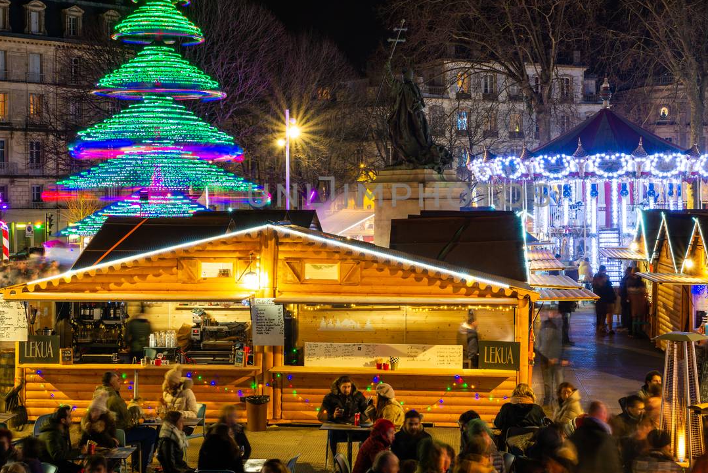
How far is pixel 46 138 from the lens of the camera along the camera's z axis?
6045cm

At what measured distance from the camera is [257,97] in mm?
43743

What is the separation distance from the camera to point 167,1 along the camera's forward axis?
67.6 feet

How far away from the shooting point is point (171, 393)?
12.6 meters

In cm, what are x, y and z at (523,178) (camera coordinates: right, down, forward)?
(489, -167, 3094)

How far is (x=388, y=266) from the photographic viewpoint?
14561 millimetres

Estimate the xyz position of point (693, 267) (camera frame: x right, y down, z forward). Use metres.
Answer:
(6.07, 0.56, 19.17)

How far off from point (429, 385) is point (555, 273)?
23.4ft

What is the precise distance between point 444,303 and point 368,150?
39672 millimetres

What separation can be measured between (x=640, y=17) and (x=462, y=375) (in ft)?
67.0

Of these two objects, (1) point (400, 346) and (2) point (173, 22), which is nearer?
(1) point (400, 346)

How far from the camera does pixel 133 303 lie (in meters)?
17.2

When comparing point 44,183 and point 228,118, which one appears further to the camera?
point 44,183

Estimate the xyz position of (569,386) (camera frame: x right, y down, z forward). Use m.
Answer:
(2.21, 1.54, 11.10)

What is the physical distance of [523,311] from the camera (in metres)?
14.4

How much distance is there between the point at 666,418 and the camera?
37.4ft

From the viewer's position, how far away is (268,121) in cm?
4367

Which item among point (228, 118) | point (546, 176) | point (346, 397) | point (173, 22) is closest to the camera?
point (346, 397)

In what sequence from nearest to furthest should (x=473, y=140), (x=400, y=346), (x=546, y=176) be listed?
(x=400, y=346)
(x=546, y=176)
(x=473, y=140)

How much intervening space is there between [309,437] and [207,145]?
828 centimetres

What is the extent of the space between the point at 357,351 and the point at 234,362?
174 cm

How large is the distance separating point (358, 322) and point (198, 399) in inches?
97.5
